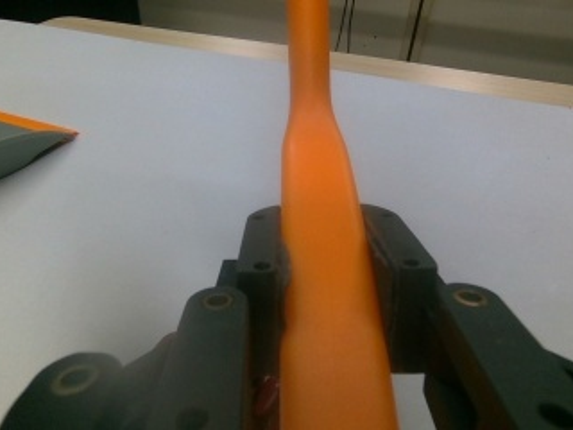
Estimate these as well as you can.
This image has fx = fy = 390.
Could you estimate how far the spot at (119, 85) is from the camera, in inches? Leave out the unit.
12.6
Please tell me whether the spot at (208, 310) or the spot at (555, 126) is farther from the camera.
spot at (555, 126)
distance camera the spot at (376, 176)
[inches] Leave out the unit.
9.2
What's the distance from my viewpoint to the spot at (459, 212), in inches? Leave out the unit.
8.3
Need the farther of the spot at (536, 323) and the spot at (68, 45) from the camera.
spot at (68, 45)
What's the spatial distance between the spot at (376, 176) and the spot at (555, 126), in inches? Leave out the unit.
6.1
